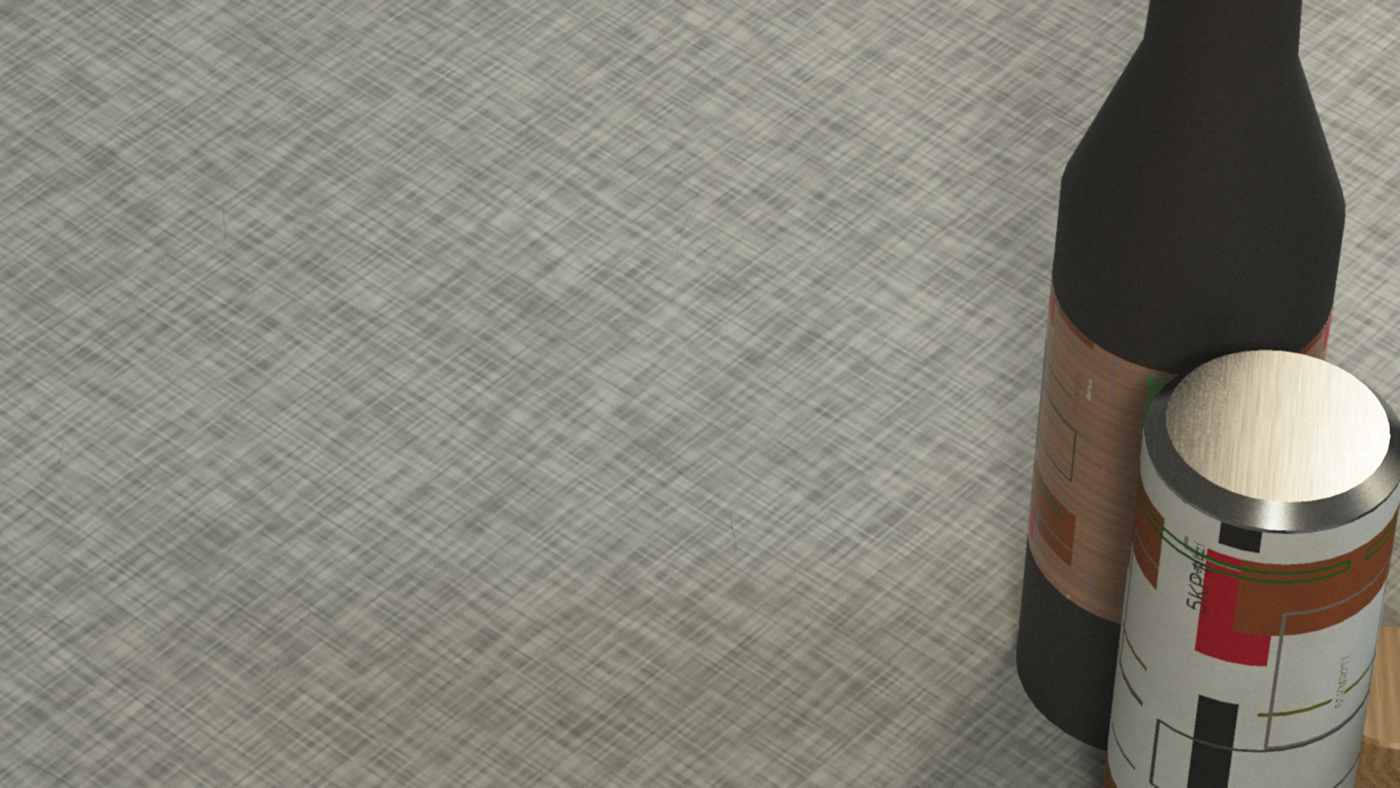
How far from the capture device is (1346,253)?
131.2 cm

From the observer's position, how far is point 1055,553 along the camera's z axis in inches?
45.60

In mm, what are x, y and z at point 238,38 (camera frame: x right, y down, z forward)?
(-119, -91, 1363)

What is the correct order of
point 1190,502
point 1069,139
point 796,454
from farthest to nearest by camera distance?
point 1069,139, point 796,454, point 1190,502

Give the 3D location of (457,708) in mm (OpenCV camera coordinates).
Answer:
(-54, 70, 1188)

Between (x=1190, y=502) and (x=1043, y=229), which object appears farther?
(x=1043, y=229)

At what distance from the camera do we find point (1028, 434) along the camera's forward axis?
1.260 m

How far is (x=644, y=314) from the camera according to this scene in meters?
1.288

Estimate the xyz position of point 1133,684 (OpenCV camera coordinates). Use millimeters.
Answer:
(90, 60, 1101)

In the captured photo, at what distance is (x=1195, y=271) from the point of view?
3.567 ft

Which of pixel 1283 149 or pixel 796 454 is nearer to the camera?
pixel 1283 149

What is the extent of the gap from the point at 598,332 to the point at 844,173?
0.087 meters

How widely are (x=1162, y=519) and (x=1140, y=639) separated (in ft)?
0.120

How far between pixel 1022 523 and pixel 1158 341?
0.474 ft

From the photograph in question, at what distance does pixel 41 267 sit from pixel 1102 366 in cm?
30.7

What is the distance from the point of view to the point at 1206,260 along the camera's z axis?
1.086 meters

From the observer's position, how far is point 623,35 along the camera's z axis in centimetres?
136.8

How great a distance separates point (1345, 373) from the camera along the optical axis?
3.536 feet

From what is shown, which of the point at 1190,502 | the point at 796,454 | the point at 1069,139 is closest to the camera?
the point at 1190,502

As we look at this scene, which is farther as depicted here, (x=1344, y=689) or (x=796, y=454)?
(x=796, y=454)

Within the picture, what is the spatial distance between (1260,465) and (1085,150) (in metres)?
0.085

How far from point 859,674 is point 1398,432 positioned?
6.94 inches

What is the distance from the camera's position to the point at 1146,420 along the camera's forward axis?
1.071 m
